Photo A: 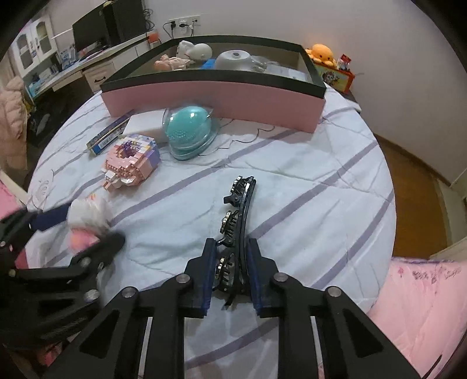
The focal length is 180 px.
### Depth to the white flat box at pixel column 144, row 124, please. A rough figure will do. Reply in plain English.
Close to 16 centimetres.

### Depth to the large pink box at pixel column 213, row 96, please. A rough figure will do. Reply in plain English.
Somewhere near 17 centimetres.

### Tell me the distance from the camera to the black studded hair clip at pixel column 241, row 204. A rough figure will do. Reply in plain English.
Close to 13 centimetres.

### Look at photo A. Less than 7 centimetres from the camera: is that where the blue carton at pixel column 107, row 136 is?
no

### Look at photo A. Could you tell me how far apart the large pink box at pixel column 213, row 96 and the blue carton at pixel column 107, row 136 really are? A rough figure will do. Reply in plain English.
Looks like 13 centimetres.

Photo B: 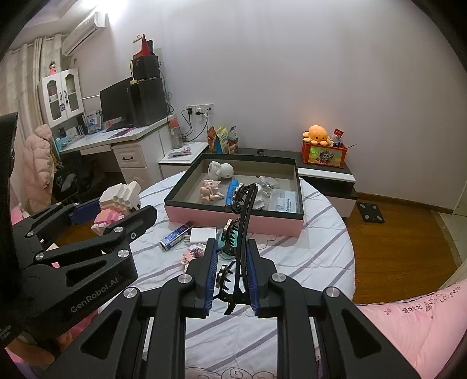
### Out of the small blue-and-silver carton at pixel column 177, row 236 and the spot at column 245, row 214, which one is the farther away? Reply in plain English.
I'd go with the small blue-and-silver carton at pixel column 177, row 236.

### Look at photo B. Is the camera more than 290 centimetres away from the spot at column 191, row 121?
no

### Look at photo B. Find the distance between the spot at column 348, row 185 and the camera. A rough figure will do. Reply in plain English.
It's 108 centimetres away.

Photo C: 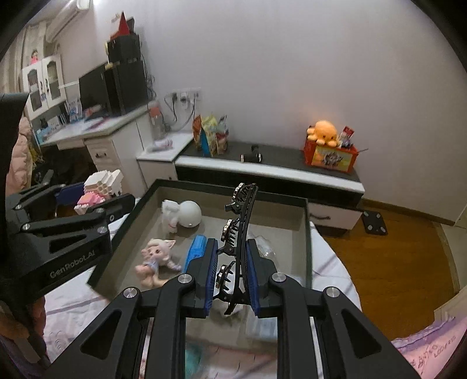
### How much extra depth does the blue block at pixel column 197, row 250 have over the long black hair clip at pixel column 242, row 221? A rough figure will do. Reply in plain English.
By about 13 centimetres.

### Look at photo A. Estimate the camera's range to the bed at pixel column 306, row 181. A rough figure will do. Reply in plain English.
About 14 centimetres from the camera.

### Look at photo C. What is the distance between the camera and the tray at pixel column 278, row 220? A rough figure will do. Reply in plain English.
Depth: 31 centimetres.

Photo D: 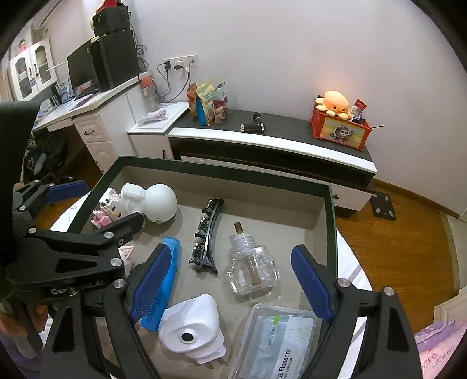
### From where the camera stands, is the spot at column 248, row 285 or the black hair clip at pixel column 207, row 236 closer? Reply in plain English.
Should be the spot at column 248, row 285.

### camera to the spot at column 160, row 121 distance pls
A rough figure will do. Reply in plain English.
95 centimetres.

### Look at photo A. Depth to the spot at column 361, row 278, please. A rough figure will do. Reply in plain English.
Roughly 10 centimetres from the viewpoint.

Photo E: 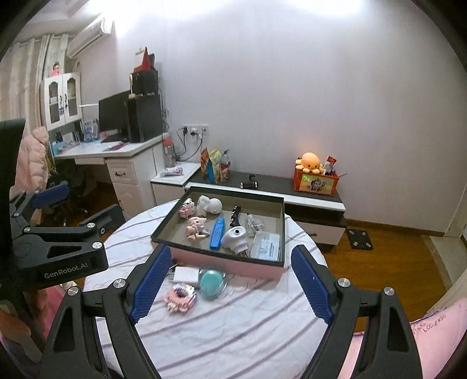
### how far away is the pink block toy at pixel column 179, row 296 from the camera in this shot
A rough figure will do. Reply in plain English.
Somewhere near 28 centimetres.

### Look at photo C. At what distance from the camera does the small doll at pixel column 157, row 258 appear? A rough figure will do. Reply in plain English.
That's 22 centimetres.

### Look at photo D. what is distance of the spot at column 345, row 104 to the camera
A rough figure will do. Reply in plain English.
67 centimetres or so.

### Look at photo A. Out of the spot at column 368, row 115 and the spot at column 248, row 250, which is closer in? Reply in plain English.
Going with the spot at column 248, row 250.

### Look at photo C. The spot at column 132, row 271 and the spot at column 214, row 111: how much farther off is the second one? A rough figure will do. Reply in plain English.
About 90 centimetres.

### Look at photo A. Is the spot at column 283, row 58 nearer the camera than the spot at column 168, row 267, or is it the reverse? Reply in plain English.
That would be the spot at column 168, row 267.

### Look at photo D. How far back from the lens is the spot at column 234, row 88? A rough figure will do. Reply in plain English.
96 centimetres from the camera.

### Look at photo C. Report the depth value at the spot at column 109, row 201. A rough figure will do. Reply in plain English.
Maybe 12 centimetres.

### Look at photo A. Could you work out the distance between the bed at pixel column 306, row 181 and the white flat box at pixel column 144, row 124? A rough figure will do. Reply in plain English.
roughly 17 centimetres

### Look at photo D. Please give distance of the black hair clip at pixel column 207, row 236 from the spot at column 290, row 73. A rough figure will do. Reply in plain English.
Straight line: 104 centimetres.

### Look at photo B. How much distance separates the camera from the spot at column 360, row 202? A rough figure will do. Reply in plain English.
Estimated at 140 centimetres.

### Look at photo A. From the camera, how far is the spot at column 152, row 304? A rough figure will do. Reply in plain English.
Roughly 6 centimetres from the viewpoint.

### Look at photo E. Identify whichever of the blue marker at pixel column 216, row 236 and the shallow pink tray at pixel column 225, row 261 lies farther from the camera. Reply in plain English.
Looks like the blue marker.

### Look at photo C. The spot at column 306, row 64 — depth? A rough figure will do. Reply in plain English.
The spot at column 306, row 64 sits about 78 centimetres away.

